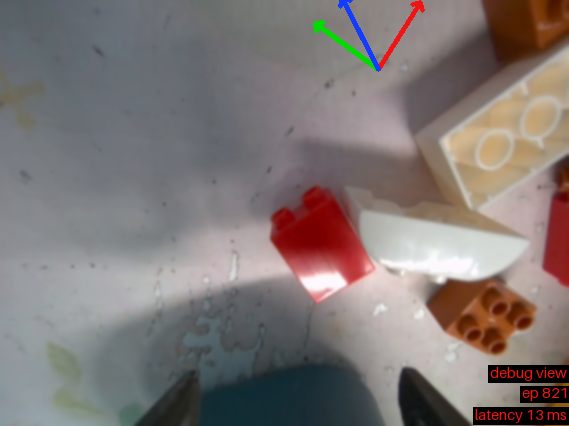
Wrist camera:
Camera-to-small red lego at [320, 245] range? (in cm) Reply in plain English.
The camera is 11.0 cm from the small red lego at [320, 245].
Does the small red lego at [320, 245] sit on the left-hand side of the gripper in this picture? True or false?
false
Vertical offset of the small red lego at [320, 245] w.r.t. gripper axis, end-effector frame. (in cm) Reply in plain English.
Move 3.4 cm up.
